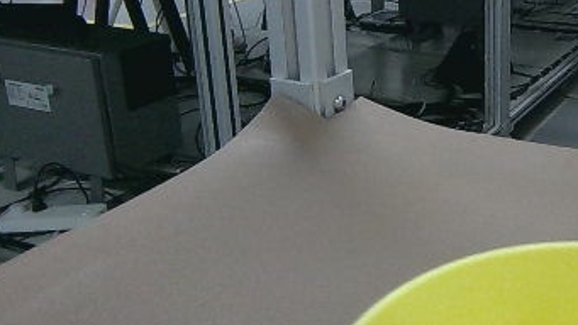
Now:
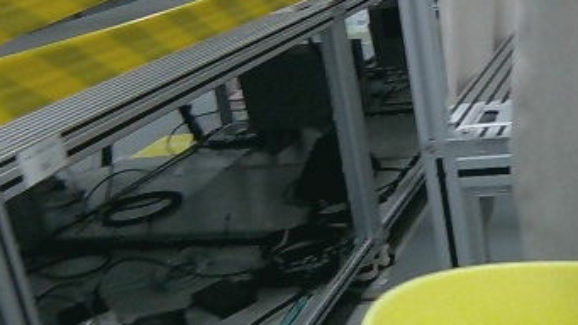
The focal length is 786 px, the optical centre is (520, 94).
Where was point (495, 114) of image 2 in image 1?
out of view
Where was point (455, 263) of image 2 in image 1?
out of view
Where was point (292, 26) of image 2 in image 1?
out of view
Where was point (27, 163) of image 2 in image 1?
out of view
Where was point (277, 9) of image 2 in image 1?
out of view
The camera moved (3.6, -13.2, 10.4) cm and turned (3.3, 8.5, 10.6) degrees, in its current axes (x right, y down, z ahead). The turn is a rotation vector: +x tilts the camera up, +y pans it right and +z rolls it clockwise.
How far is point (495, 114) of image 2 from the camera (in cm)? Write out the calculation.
Same point in image 1: out of view, so can't triangulate
Depth by eye ≈ 94.0 cm
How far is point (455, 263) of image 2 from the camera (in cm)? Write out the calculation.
Same point in image 1: out of view, so can't triangulate
Depth by eye ≈ 92.0 cm
